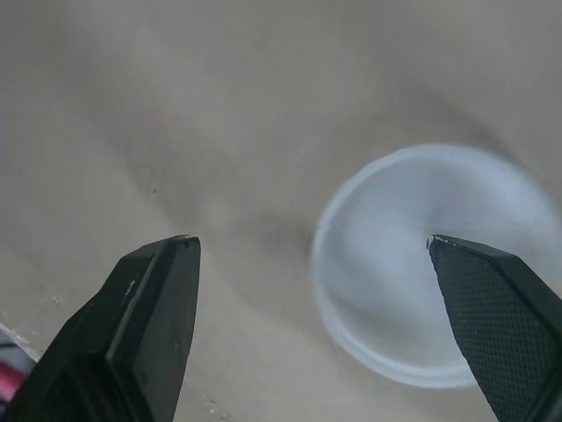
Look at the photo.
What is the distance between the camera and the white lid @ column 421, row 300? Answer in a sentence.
The white lid @ column 421, row 300 is at a depth of 0.102 m.

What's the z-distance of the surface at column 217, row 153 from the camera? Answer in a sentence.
Looking through the camera, the surface at column 217, row 153 is about 0.112 m away.

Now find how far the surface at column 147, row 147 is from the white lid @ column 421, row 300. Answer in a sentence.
The vector from the white lid @ column 421, row 300 to the surface at column 147, row 147 has a length of 0.099 m.

